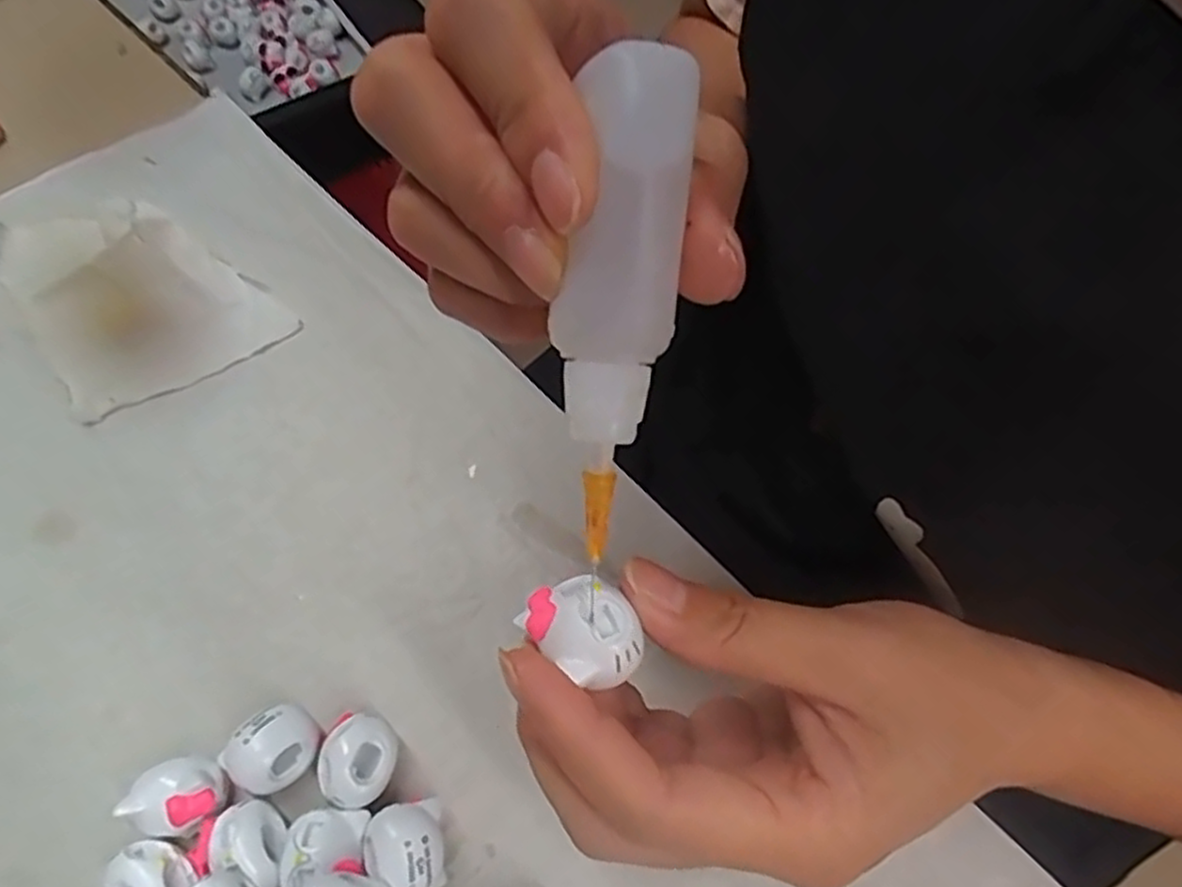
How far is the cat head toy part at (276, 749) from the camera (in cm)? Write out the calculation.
Edge pixels: (231, 781), (313, 718)
Physical size: about 3.0 cm
Apparent size = sqrt((313 - 231)^2 + (781 - 718)^2) = 103 px
Focal length: about 750 px
Distance from the camera = focal length * physical size / apparent size = 750 * 3.0 / 103 = 21.8 cm
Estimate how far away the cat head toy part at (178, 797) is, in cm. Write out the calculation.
Edge pixels: (116, 805), (225, 805)
Physical size: about 3.1 cm
Apparent size = 225 - 116 = 109 px
Distance from the camera = focal length * physical size / apparent size = 750 * 3.1 / 109 = 21.3 cm
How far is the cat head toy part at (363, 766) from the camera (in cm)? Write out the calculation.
Edge pixels: (357, 712), (357, 809)
Physical size: about 2.9 cm
Apparent size = 809 - 712 = 97 px
Distance from the camera = focal length * physical size / apparent size = 750 * 2.9 / 97 = 22.4 cm
